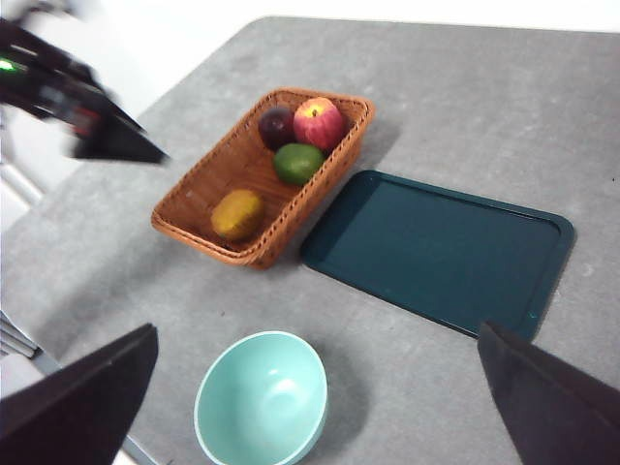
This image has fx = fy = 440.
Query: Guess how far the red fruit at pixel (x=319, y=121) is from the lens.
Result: Approx. 0.565 meters.
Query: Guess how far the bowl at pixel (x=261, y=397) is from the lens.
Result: Approx. 0.426 meters.
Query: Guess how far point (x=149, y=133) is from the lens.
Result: Approx. 0.816 meters.
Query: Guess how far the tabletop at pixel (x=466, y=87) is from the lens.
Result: Approx. 0.642 meters.
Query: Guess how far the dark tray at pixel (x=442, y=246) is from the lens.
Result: Approx. 0.480 meters.
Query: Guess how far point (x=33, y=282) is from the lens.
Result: Approx. 0.640 meters.
